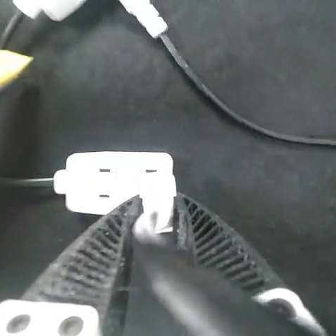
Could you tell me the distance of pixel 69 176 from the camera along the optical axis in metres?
0.155

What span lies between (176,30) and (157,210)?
0.314ft

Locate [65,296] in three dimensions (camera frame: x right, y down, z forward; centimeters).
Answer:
(-2.5, 3.2, 8.1)

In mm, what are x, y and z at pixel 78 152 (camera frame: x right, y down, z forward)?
(-47, -8, 168)

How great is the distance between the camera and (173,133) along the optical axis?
0.164 m

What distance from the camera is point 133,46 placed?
16.6cm

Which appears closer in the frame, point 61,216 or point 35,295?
point 35,295

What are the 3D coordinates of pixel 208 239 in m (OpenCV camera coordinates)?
(0.013, 0.023, 0.102)

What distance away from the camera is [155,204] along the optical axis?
12.9cm

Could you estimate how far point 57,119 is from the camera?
0.170 meters

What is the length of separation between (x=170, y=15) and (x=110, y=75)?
4.4 cm

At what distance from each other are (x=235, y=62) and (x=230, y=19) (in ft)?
0.073

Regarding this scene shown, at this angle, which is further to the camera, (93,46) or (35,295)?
(93,46)

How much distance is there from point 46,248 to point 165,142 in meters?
0.083

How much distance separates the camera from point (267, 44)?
0.159 metres

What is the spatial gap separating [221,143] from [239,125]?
13 mm

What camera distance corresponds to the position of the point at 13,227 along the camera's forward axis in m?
0.171

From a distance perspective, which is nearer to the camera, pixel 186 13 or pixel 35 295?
pixel 35 295

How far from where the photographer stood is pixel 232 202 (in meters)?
0.160

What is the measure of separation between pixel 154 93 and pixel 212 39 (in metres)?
0.041

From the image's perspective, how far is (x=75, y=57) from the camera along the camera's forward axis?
16.9cm
